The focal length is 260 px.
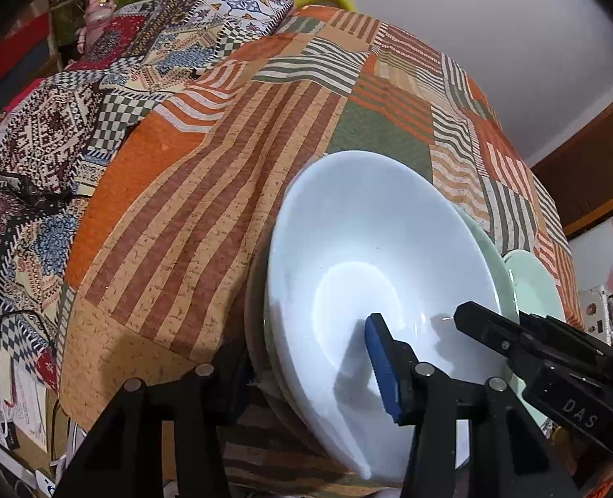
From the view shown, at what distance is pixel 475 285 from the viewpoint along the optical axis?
0.133m

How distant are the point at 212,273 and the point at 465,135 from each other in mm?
386

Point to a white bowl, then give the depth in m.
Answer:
(374,252), 0.145 m

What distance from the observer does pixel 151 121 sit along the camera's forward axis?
0.659 feet

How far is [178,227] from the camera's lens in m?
0.158

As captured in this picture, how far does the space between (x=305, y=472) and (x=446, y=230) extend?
0.161m

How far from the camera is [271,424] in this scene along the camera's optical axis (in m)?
0.106

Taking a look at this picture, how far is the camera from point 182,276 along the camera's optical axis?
0.138 meters

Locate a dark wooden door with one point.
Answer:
(599, 169)

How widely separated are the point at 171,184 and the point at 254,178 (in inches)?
2.58

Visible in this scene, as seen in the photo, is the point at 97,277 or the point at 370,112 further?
the point at 370,112

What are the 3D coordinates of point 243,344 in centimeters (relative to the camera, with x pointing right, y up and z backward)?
(-2.3, -3.5, -8.8)

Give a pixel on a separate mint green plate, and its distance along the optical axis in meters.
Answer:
(532, 286), 0.197 meters

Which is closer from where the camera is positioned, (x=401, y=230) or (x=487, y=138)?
(x=401, y=230)

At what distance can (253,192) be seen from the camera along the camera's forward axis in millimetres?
176

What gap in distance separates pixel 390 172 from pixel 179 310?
0.136 meters

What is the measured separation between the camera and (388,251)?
5.78 inches

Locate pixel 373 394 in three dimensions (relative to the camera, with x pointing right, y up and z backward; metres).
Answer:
(0.032, -0.070, -0.106)

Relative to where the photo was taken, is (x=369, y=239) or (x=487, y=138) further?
(x=487, y=138)

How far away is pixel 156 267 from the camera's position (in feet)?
0.456
